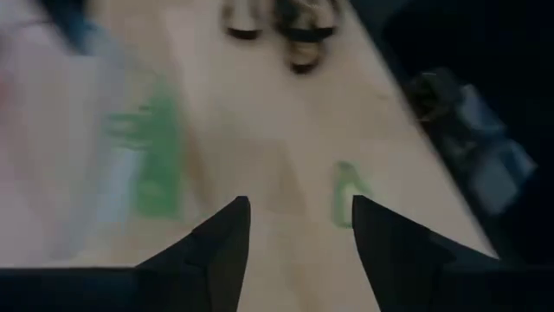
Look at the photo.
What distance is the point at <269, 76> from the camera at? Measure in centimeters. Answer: 33.9 centimeters.
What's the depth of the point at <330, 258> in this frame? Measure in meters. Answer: 0.270 meters.
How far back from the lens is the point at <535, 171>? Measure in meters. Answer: 0.312 meters.
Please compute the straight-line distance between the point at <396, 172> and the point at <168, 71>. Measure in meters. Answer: 0.287 meters.
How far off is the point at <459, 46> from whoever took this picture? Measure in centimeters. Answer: 37.3 centimeters.
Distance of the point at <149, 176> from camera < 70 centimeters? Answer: Yes.
